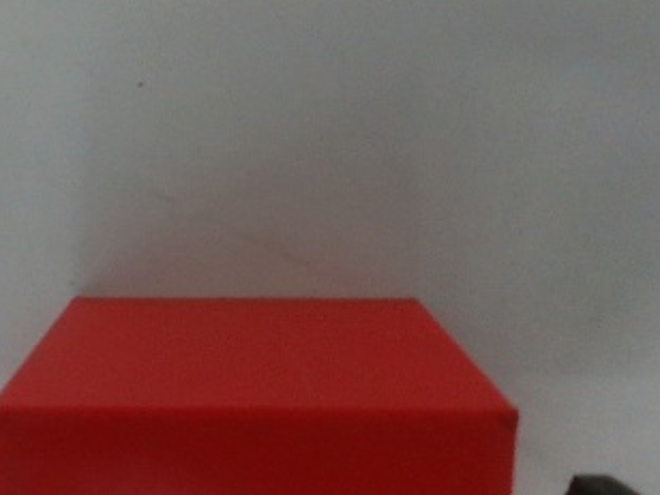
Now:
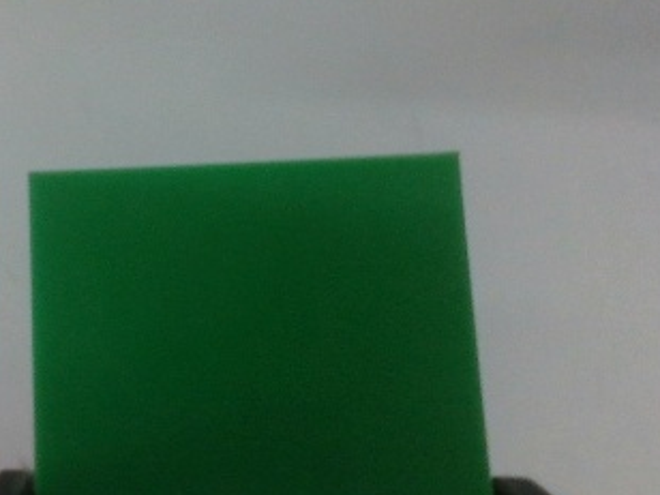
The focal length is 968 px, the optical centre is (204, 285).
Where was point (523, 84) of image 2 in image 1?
out of view
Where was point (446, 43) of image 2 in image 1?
out of view
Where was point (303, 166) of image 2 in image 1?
moved
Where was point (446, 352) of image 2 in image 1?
moved
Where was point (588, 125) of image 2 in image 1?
out of view
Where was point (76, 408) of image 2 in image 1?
moved
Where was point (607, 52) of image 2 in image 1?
out of view
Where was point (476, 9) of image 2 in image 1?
out of view
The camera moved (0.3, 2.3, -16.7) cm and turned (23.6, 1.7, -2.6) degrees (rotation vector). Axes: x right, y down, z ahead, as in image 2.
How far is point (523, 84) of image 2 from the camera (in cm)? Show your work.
Same point in image 1: out of view, so can't triangulate
Estimated depth ≈ 32.6 cm
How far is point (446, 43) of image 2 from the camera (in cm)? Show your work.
Same point in image 1: out of view, so can't triangulate
Estimated depth ≈ 32.7 cm
